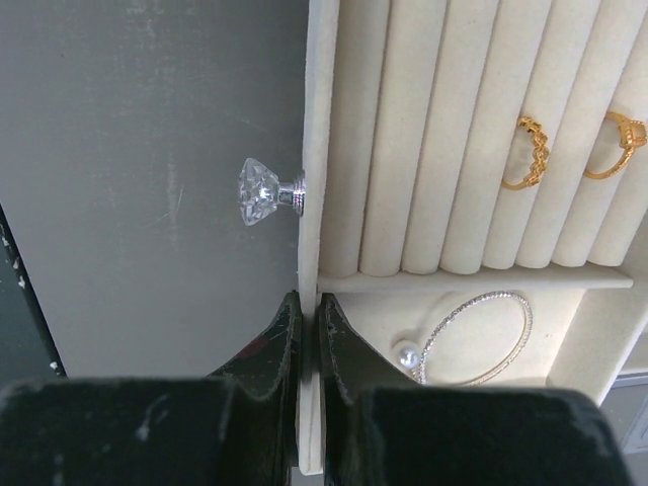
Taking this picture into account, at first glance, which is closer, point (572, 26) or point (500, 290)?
point (572, 26)

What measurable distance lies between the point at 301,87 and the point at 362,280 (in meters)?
0.09

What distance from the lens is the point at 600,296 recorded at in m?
0.20

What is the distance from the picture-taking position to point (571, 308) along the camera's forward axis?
20.8 cm

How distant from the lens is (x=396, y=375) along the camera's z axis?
0.258 feet

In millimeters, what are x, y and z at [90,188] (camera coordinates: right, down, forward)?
(-104, -26, 176)

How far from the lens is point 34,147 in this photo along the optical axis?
16.4cm

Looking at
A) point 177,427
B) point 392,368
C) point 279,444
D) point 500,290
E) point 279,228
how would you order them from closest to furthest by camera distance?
point 177,427 → point 279,444 → point 392,368 → point 500,290 → point 279,228

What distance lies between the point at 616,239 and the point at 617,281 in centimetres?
2.0

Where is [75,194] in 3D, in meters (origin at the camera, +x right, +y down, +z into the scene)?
(-0.111, -0.023, 0.176)

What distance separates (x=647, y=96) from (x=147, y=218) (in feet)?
0.73

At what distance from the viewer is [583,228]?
0.18 metres

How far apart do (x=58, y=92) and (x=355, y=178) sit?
0.12 metres

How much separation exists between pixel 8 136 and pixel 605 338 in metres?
0.29

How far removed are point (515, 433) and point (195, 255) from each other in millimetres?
189

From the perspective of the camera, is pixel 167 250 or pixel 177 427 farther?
pixel 167 250

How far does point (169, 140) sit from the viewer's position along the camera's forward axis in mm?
173

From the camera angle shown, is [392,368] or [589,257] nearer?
[392,368]

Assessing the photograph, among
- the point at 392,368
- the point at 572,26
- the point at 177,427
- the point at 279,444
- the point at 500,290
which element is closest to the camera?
the point at 177,427

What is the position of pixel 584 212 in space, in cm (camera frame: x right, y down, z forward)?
(11.7, -1.5, 17.6)

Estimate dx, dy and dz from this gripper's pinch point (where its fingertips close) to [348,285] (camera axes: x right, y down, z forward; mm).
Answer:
(14, -4, 20)

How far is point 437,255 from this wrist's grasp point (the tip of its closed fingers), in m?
0.06

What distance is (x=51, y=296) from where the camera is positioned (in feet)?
0.65

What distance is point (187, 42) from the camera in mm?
157

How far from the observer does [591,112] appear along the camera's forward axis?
15.7 cm

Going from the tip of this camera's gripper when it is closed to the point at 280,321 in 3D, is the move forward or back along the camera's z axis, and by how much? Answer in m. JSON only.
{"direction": "back", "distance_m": 0.039}

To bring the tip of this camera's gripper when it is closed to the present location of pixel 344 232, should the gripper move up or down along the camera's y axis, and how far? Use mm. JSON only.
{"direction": "up", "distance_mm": 26}
